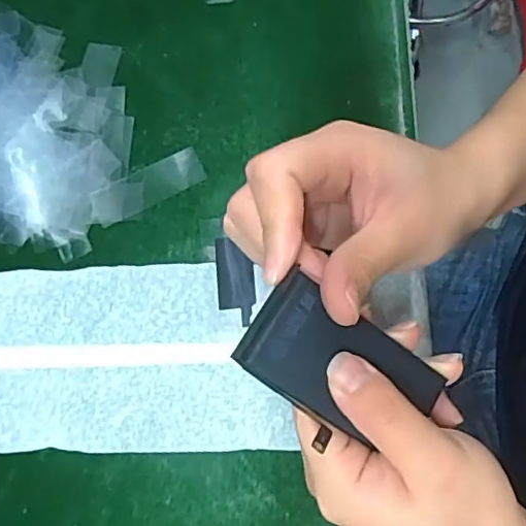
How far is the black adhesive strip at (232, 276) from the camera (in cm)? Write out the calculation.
Opposite edges: (236, 245), (242, 326)
Physical size: about 4.1 cm
Size in pixels = sqrt((242 - 236)^2 + (326 - 245)^2) = 81 px
Focal length: about 580 px
Distance from the camera = focal length * physical size / size in pixels = 580 * 4.1 / 81 = 29.4 cm
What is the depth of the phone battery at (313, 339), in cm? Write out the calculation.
Opposite edges: (269, 294), (428, 415)
Physical size: about 7.3 cm
Size in pixels = sqrt((428 - 269)^2 + (415 - 294)^2) = 200 px
Distance from the camera = focal length * physical size / size in pixels = 580 * 7.3 / 200 = 21.2 cm
